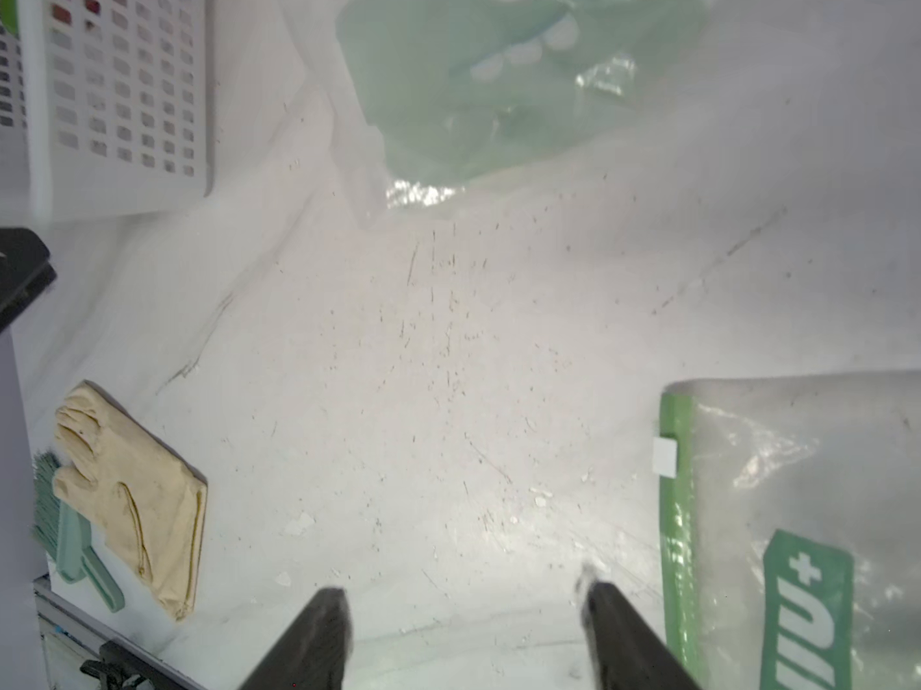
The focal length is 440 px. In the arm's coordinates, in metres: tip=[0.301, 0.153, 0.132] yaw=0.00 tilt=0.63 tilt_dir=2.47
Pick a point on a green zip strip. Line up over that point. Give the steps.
Green zip strip: at (684, 625)
Where the gripper would land: (594, 461)
Offset right in the image ≈ 0.039 m
Offset up in the image ≈ -0.056 m
Image right, in the arm's axes = (cos(yaw), sin(yaw)) = (cos(0.00), sin(0.00)) = (1.000, 0.000)
Image up, in the arm's axes = (-sin(yaw), cos(yaw)) = (0.000, 1.000)
Move = offset right × image right + offset up × image up = 0.039 × (1.000, 0.000) + (-0.056) × (0.000, 1.000) = (0.039, -0.056) m
New position = tip + move = (0.301, 0.153) + (0.039, -0.056) = (0.340, 0.097) m
Distance to move = √(0.039² + (-0.056)²) = 0.068 m
Lined up before the move (within 0.02 m)? 0.068 ≥ 0.02, so no
